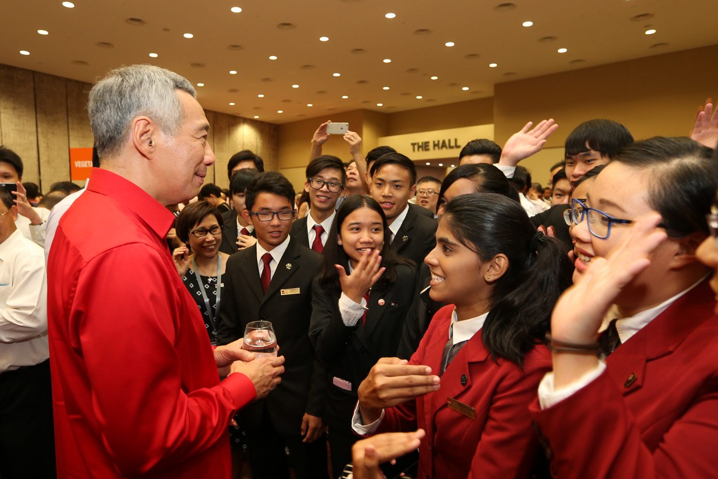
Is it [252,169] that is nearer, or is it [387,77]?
[252,169]

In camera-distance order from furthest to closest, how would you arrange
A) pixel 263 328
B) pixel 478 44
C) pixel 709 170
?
1. pixel 478 44
2. pixel 263 328
3. pixel 709 170

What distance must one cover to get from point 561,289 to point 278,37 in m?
9.13

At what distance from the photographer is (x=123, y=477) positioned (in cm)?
123

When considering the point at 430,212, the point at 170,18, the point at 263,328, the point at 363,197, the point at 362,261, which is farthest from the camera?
the point at 170,18

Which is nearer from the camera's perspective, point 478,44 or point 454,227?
point 454,227

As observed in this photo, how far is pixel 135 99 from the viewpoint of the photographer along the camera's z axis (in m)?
1.34

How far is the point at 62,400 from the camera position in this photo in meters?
1.34

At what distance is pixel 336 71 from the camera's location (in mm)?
11539

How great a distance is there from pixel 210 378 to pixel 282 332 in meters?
1.16

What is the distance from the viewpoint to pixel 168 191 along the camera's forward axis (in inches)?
55.4

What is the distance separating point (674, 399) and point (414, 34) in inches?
371

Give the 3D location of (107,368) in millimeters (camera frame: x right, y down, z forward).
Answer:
(-607, 311, 1087)

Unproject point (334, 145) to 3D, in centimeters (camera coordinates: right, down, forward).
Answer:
(-91, -345, 1666)

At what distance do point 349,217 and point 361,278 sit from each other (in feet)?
1.71

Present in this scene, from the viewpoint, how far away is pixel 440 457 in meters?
1.46

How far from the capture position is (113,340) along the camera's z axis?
109 cm

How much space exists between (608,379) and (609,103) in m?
12.5

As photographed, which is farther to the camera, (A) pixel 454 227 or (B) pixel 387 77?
(B) pixel 387 77

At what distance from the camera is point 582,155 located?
315 centimetres

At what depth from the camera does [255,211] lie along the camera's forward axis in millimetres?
2895

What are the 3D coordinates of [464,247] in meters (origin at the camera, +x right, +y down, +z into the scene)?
(0.37, 0.03, 1.59)

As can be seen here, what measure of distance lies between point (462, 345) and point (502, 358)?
0.73ft
